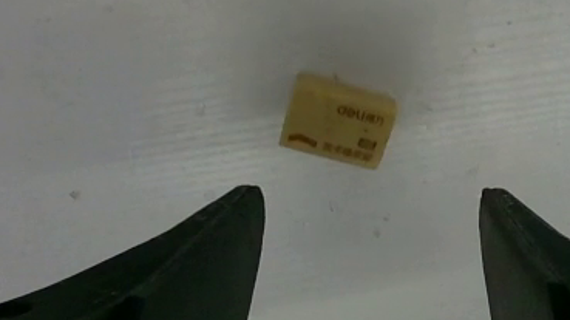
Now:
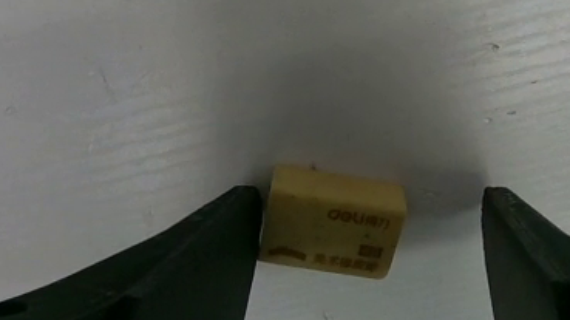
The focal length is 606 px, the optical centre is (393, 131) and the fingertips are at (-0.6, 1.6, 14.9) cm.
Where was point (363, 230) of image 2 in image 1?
[363, 126]
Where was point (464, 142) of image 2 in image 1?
[450, 66]
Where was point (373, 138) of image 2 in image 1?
[379, 57]
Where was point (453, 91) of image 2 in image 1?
[445, 25]
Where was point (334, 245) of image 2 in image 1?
[339, 136]
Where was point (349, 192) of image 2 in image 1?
[355, 93]
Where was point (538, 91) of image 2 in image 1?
[513, 31]
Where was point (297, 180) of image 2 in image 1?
[315, 82]
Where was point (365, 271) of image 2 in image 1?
[362, 161]
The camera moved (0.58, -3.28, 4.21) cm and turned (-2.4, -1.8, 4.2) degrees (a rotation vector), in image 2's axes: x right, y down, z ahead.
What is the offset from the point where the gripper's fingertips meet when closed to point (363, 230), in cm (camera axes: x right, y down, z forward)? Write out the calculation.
Match in image 1: (363, 126)
Lens distortion: small
Corrected for the turn = (363, 126) rotated by (2.4, 1.8, -4.2) degrees = (381, 102)
Parallax in y = 102 - 230 = -128 px
Pixels from centre = 102 - 131 = -29 px
Depth = (focal length × move down - pixels from centre × move ahead) / parallax = (606 × (-3.28) - (-29) × 4.21) / (-128) = (-1987.68 - (-122.09)) / (-128) = -1865.59 / (-128) = 14.6 cm
Right of the camera = (x - centre x) × depth / focal length = (363 - 393) × 14.6 / 606 = -0.7 cm
Down from the camera = (y - centre y) × depth / focal length = (230 - 131) × 14.6 / 606 = 2.4 cm
Offset = (right, down, depth) - fingertips = (-0.7, 2.4, 14.6) - (-0.6, 1.6, 14.9) = (-0.1, 0.8, -0.3) cm
Between the fingers? yes
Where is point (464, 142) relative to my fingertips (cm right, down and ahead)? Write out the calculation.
Match in image 1: (450, 66)
Lens distortion: small
Corrected for the turn = (450, 66) rotated by (2.4, 1.8, -4.2) degrees = (464, 35)
Parallax in y = 35 - 142 = -107 px
Pixels from centre = 35 - 131 = -96 px
Depth = (focal length × move down - pixels from centre × move ahead) / parallax = (606 × (-3.28) - (-96) × 4.21) / (-107) = (-1987.68 - (-404.16)) / (-107) = -1583.52 / (-107) = 14.8 cm
Right of the camera = (x - centre x) × depth / focal length = (464 - 393) × 14.8 / 606 = 1.7 cm
Down from the camera = (y - centre y) × depth / focal length = (142 - 131) × 14.8 / 606 = 0.3 cm
Offset = (right, down, depth) - fingertips = (1.7, 0.3, 14.8) - (-0.6, 1.6, 14.9) = (2.3, -1.3, -0.1) cm
Between the fingers? maybe
